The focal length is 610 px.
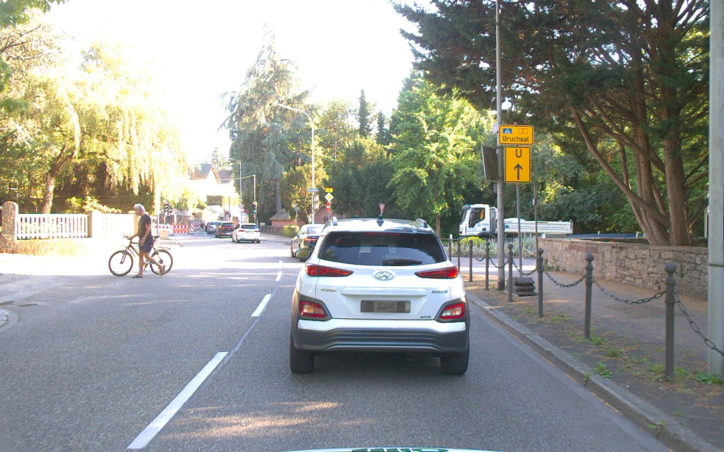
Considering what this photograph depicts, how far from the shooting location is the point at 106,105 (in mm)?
22487

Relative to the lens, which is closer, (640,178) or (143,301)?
(143,301)

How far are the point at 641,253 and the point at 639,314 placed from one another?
4.69m

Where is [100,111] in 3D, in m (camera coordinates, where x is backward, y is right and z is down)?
(-22.15, -9.72, -3.85)

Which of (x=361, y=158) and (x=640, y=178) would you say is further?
(x=361, y=158)

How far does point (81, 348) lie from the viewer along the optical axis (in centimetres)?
754

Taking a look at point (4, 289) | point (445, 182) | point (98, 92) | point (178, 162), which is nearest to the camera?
point (4, 289)

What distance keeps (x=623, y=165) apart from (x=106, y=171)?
79.2 ft

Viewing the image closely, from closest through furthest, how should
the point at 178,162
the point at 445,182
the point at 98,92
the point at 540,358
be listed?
the point at 540,358 < the point at 98,92 < the point at 178,162 < the point at 445,182

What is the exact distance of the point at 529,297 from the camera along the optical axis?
1220 centimetres

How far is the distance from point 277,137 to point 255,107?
6.56 m

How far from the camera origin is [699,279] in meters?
11.2

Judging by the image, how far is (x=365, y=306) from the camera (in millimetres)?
5470

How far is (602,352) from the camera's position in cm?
687

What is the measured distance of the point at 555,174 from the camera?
47055 millimetres

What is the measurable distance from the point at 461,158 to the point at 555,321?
141 ft

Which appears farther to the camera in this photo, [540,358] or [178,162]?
[178,162]

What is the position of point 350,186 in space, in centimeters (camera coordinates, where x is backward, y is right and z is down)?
(-5196, -147, -294)

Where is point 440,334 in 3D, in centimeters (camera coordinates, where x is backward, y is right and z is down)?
(-561, 67, 99)

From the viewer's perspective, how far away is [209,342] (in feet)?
25.4

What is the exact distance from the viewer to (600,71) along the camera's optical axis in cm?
1238

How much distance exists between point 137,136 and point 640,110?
1737cm

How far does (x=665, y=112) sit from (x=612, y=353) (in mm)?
8524
